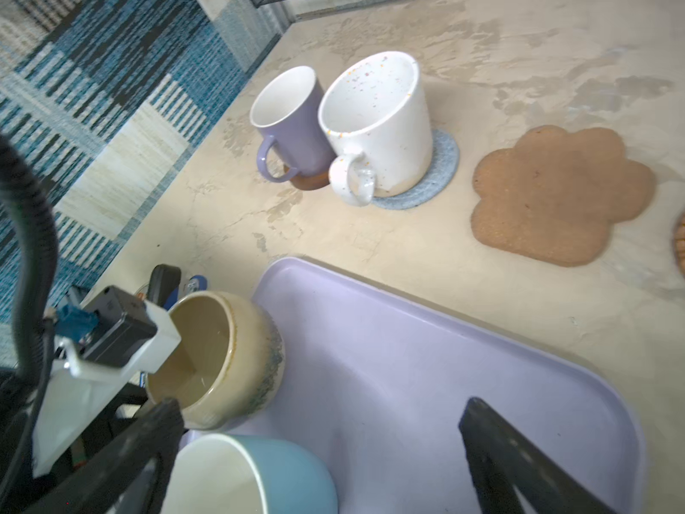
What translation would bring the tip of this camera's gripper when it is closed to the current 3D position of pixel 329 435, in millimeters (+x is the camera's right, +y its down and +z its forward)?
(-3, 86, 140)

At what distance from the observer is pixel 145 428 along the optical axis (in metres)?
0.075

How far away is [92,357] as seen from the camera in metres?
0.144

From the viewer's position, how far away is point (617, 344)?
19.7 cm

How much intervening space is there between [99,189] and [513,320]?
0.692 m

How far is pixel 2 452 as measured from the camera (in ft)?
0.454

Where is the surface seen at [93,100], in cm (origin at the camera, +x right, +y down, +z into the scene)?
(-44.5, -26.1, 47.9)

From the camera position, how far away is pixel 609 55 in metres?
0.287

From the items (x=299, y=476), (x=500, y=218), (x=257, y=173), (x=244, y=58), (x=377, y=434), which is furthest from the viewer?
(x=244, y=58)

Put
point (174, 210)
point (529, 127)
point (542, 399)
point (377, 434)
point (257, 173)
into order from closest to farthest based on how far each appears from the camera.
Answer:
point (542, 399)
point (377, 434)
point (529, 127)
point (257, 173)
point (174, 210)

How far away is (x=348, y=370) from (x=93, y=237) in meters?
0.598

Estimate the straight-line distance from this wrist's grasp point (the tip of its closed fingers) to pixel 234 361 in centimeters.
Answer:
12.5

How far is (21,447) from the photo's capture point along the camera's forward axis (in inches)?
5.38

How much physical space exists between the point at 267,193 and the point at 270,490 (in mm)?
340

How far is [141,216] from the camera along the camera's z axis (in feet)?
1.961

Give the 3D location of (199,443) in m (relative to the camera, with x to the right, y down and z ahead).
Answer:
(-0.081, 0.098, 0.158)

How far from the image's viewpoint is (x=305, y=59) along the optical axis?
1.777 feet

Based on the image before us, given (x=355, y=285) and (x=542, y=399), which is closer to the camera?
(x=542, y=399)

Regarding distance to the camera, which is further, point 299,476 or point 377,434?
point 377,434

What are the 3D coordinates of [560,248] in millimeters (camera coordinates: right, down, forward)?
(160, -6, 227)

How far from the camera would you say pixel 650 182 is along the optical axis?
0.224 meters

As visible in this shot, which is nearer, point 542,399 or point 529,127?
point 542,399

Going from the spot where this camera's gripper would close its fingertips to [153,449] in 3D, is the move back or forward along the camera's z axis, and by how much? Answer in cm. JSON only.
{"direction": "back", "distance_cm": 1.7}

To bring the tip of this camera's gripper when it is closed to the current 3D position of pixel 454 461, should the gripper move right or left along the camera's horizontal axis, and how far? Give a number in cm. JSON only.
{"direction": "right", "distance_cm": 8.1}

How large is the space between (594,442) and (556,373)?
0.118 feet

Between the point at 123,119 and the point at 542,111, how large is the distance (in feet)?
2.172

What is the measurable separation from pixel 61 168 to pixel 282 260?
19.03 inches
